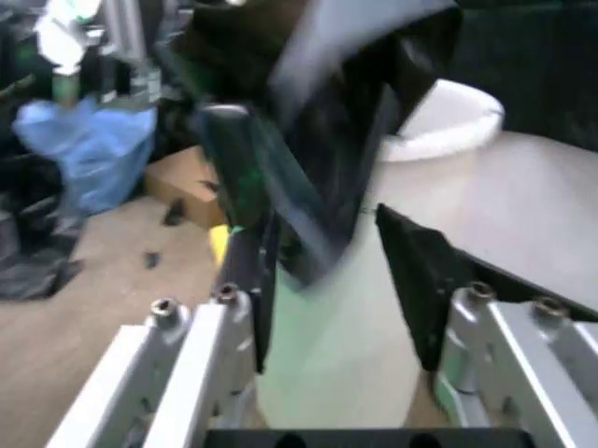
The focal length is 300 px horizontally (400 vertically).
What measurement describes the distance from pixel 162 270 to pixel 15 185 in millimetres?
462

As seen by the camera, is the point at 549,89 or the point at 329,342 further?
the point at 549,89

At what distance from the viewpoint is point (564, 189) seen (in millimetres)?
391

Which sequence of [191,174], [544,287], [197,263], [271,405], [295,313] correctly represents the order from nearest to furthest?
[295,313]
[271,405]
[544,287]
[197,263]
[191,174]

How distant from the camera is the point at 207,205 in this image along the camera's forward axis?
65.9 centimetres

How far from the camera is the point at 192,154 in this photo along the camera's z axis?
86.6cm

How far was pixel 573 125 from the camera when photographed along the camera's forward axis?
0.351 metres

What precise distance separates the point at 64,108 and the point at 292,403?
0.742 m

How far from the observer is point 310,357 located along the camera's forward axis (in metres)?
0.261

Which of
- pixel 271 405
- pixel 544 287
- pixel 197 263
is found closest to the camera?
pixel 271 405

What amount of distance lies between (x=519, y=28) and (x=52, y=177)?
3.090 ft

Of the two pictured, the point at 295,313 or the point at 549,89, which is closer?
the point at 295,313

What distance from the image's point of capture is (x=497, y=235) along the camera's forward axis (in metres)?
0.462

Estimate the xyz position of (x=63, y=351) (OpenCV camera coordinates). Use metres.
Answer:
(-0.334, 0.136, 0.436)

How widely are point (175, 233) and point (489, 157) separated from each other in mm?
600

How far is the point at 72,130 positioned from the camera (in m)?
0.714

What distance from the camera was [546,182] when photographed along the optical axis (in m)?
0.404

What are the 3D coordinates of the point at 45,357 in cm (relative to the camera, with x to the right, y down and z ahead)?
(-35.4, 14.1, 42.8)

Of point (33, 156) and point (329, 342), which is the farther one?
point (33, 156)

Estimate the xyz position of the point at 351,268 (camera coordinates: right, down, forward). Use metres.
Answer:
(0.041, 0.023, 0.218)

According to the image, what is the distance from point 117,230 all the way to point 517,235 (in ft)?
2.528

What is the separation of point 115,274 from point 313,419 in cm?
45.5

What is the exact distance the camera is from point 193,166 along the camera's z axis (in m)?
0.803
